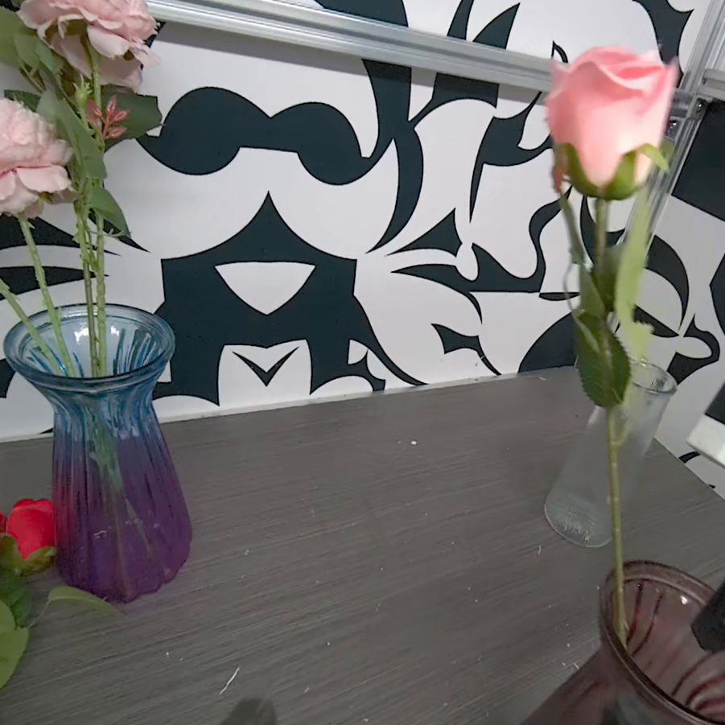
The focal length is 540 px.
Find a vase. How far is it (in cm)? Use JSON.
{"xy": [119, 506], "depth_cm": 42.3}
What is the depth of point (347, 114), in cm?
60.0
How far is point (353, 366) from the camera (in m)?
0.792
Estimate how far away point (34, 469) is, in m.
0.560
